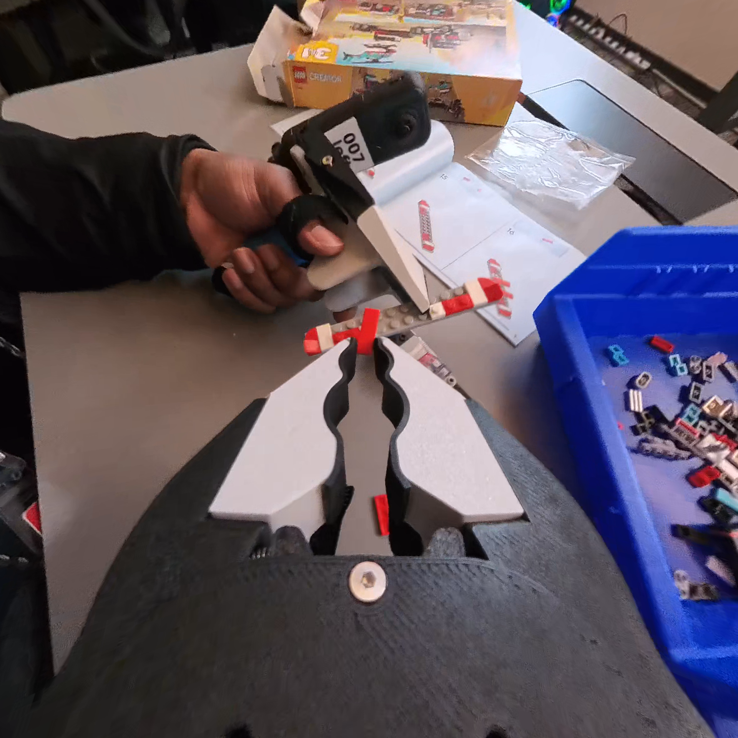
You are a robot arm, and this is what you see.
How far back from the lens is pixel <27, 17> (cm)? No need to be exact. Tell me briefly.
The camera is separated from pixel <27, 17> by 82 centimeters.
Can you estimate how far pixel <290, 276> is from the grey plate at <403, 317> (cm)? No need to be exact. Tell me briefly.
The direct distance between the grey plate at <403, 317> and pixel <290, 276> works out to 9 centimeters.
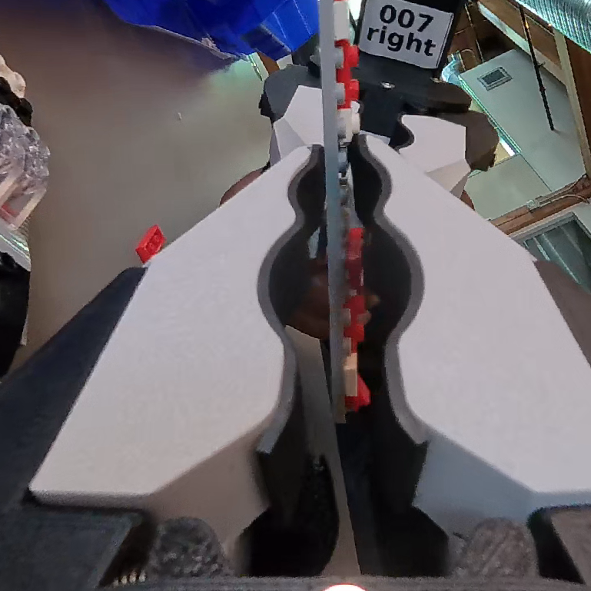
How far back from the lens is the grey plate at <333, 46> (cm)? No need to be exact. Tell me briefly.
The camera is separated from the grey plate at <333, 46> by 13 centimeters.
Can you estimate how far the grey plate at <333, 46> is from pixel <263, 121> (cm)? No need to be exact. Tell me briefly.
The direct distance between pixel <263, 121> and the grey plate at <333, 46> works out to 51 centimeters.
